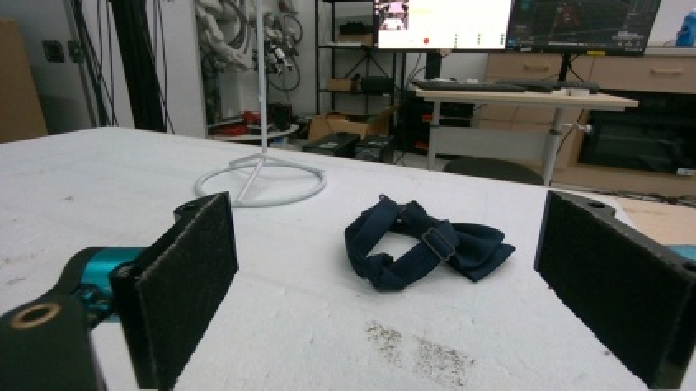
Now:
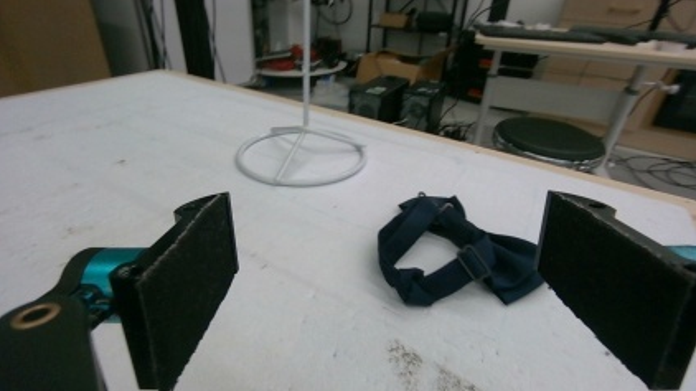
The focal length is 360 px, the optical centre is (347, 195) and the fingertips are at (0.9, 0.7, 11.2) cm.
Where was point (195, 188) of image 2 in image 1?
[152, 215]
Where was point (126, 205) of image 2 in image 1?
[74, 234]
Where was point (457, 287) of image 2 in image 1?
[426, 270]
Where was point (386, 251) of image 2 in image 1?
[354, 244]
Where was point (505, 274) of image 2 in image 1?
[470, 255]
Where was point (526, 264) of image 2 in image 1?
[488, 245]
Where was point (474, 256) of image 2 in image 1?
[438, 237]
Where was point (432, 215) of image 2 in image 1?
[395, 212]
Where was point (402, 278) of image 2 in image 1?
[372, 263]
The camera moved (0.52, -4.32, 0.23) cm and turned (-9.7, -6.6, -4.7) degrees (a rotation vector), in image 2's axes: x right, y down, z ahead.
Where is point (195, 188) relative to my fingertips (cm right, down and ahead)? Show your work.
In image 1: (152, 215)
Lens distortion: small
With the camera's turn undone = (152, 215) rotated by (9.7, 6.6, 4.7) degrees = (203, 141)
Shift in y = 141 − 188 = -47 px
Pixels from centre = 141 − 195 = -54 px
Depth = (focal length × move down − pixels from centre × move ahead) / shift = (360 × (-4.32) − (-54) × 0.23) / (-47) = (-1555.2 − (-12.42)) / (-47) = -1542.78 / (-47) = 32.8 cm
Right of the camera = (x − centre x) × depth / focal length = (195 − 347) × 32.8 / 360 = -13.8 cm
Down from the camera = (y − centre y) × depth / focal length = (188 − 195) × 32.8 / 360 = -0.6 cm
Offset = (right, down, depth) − fingertips = (-13.8, -0.6, 32.8) − (0.9, 0.7, 11.2) = (-14.7, -1.3, 21.6) cm
Between the fingers? no
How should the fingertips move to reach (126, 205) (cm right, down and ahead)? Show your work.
In image 1: (74, 234)
Lens distortion: small
With the camera's turn undone = (74, 234) rotated by (9.7, 6.6, 4.7) degrees = (134, 153)
Shift in y = 153 − 205 = -52 px
Pixels from centre = 153 − 195 = -42 px
Depth = (focal length × move down − pixels from centre × move ahead) / shift = (360 × (-4.32) − (-42) × 0.23) / (-52) = (-1555.2 − (-9.66)) / (-52) = -1545.54 / (-52) = 29.7 cm
Right of the camera ≈ -18.4 cm
Down from the camera ≈ 0.8 cm
Offset = (right, down, depth) − fingertips = (-18.4, 0.8, 29.7) − (0.9, 0.7, 11.2) = (-19.3, 0.1, 18.5) cm
Between the fingers? no
